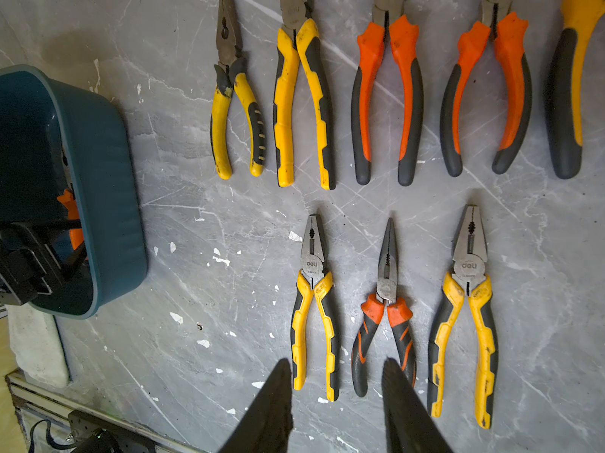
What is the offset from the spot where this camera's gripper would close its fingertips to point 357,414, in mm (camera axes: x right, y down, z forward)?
(48, 135, 171)

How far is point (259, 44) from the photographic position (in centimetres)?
23.9

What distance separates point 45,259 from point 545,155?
437 mm

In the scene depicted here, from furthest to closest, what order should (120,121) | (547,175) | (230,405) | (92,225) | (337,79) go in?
(230,405) > (120,121) > (92,225) > (337,79) > (547,175)

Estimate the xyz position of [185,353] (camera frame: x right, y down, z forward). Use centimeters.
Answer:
(-15.2, 15.8, 35.8)

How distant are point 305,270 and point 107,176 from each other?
234 millimetres

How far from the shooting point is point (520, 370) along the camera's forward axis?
19.0cm

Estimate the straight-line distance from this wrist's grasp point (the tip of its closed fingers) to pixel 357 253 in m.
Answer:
0.148

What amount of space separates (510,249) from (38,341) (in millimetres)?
700

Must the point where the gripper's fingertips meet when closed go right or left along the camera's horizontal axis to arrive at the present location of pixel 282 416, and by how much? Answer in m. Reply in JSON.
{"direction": "left", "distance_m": 0.018}

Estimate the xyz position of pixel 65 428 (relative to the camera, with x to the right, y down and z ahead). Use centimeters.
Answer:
(-43.1, 34.6, 52.1)

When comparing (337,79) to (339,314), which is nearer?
(337,79)

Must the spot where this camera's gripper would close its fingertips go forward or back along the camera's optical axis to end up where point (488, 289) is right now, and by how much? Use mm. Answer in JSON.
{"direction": "forward", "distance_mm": 85}

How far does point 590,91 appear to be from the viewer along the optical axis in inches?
5.72

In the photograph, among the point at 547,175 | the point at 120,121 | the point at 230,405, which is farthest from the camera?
the point at 230,405

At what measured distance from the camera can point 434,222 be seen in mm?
201

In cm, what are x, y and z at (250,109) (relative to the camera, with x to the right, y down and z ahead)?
(-4.5, -9.9, 23.8)

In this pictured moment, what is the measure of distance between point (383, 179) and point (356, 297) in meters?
0.108

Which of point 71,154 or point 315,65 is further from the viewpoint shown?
point 71,154

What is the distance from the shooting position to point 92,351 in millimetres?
451

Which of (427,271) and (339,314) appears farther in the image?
(339,314)

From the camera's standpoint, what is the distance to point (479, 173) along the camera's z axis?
0.592ft

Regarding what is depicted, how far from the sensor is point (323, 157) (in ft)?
0.701

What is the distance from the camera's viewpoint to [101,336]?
43.3 centimetres

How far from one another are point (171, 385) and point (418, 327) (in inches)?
13.91

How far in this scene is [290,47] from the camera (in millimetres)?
210

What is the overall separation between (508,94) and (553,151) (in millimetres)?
46
